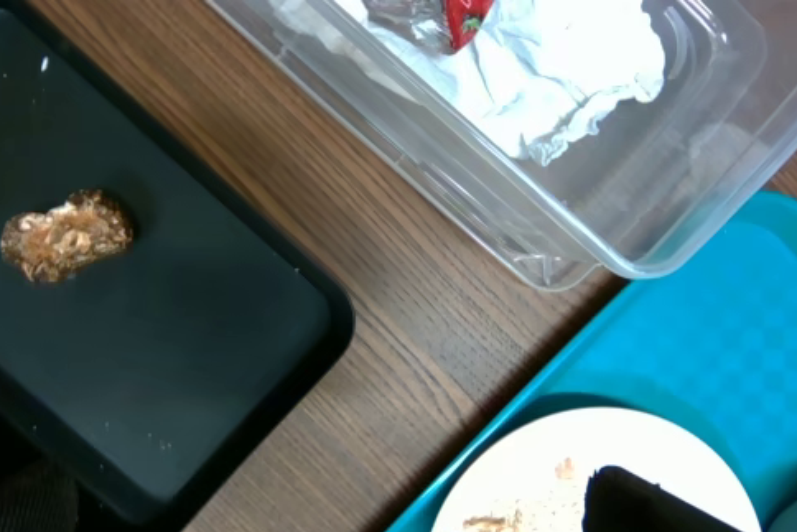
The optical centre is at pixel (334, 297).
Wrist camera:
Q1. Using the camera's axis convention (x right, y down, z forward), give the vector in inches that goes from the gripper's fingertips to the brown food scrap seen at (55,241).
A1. (-5.6, -2.5, 7.0)

